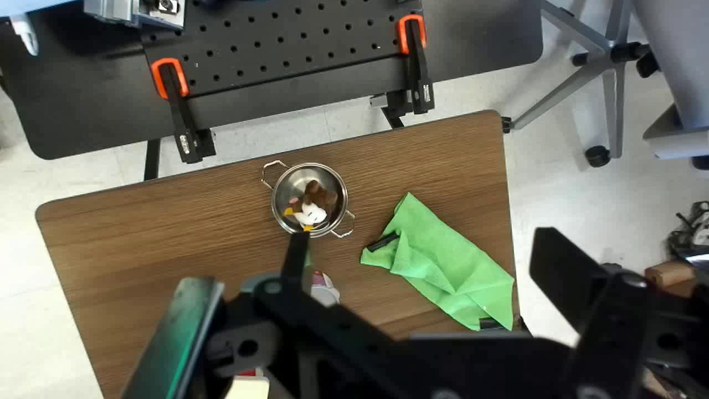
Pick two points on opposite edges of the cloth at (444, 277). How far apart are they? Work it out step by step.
Physical size ~ 10.9 cm
Endpoints: (428, 299), (472, 242)
Apparent size = sqrt((472 - 428)**2 + (299 - 242)**2) = 72 px
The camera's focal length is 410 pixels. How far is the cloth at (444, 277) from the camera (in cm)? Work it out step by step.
Distance = focal length * physical size / apparent size = 410 * 10.9 / 72 = 62.1 cm
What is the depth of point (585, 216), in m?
1.536
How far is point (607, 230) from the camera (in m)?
1.567
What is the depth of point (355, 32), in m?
0.469
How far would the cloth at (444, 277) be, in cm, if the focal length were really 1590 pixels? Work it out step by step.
Distance = focal length * physical size / apparent size = 1590 * 10.9 / 72 = 240.7 cm
